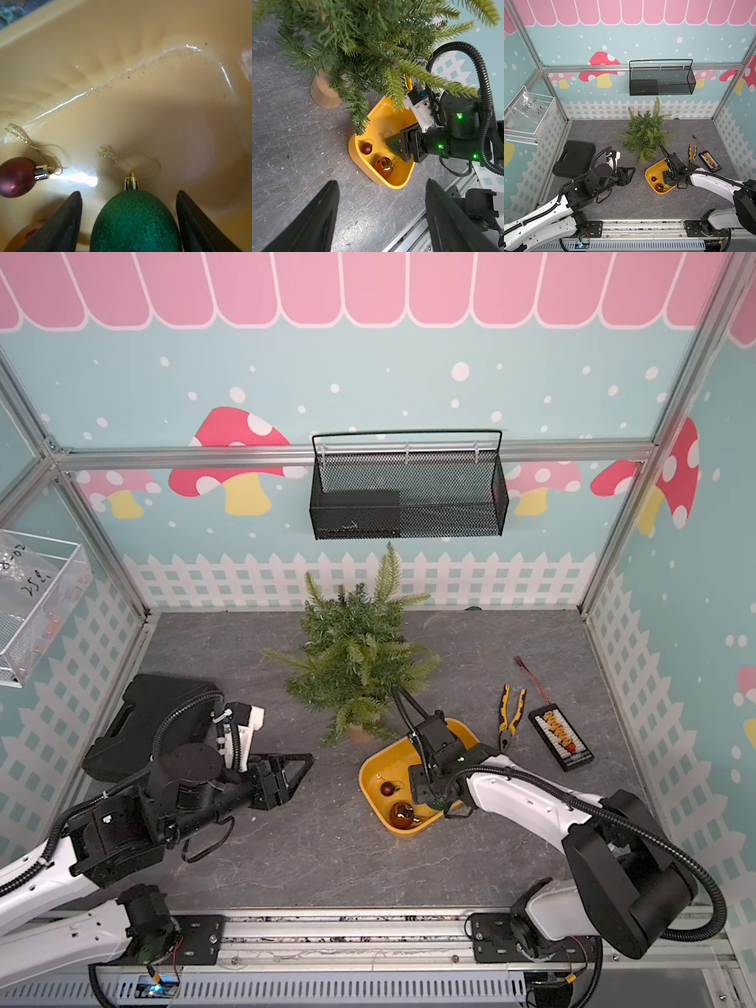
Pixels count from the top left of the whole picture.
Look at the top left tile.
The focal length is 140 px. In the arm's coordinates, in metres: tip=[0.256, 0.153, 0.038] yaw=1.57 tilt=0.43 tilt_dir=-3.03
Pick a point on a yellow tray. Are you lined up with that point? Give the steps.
Yellow tray: pixel (128, 65)
Where the gripper would land: (131, 203)
Offset right in the picture ≈ -0.003 m
Offset up in the picture ≈ 0.091 m
Picture right, in the arm's axes = (cos(yaw), sin(yaw)) = (cos(1.57), sin(1.57)) = (0.001, 1.000)
Picture up, in the arm's axes = (-sin(yaw), cos(yaw)) = (-1.000, 0.001)
Move = offset right × picture right + offset up × picture up = -0.003 × (0.001, 1.000) + 0.091 × (-1.000, 0.001) = (-0.091, -0.003) m
Target = tip + move = (0.256, 0.153) + (-0.091, -0.003) = (0.165, 0.150) m
Distance to move = √((-0.091)² + (-0.003)²) = 0.091 m
Lined up (within 0.02 m)? 0.091 ≥ 0.02, so no
